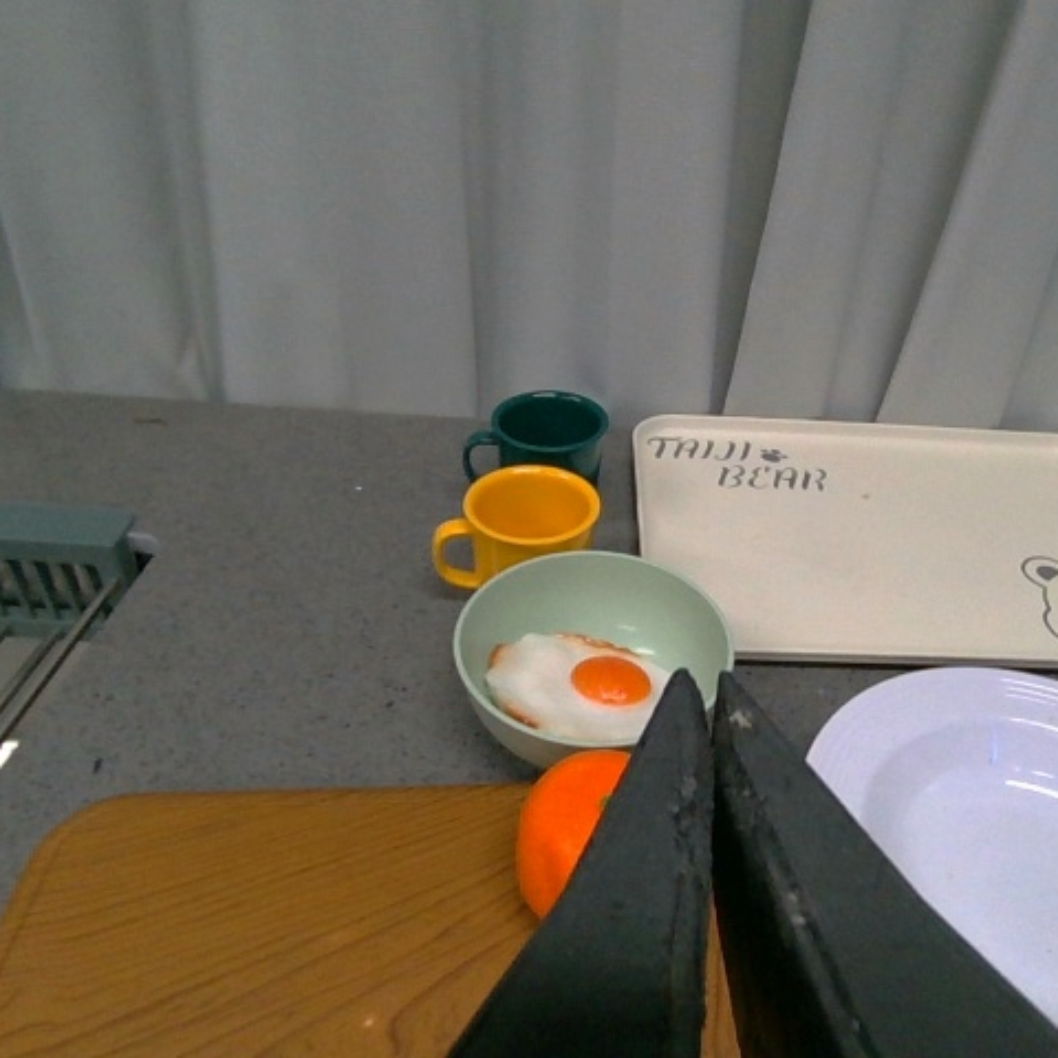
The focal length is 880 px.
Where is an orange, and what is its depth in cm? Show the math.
Location: (563, 805)
Edge pixels: (520, 888), (594, 750)
Size in the image = √((594 - 520)² + (888 - 750)²) = 157 px
True size ≈ 5.7 cm
Distance = focal length · true size / size in the image = 880 · 5.7 / 157 = 31.9 cm
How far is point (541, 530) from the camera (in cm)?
52.4
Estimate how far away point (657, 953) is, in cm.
6.1
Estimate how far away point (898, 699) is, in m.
0.439
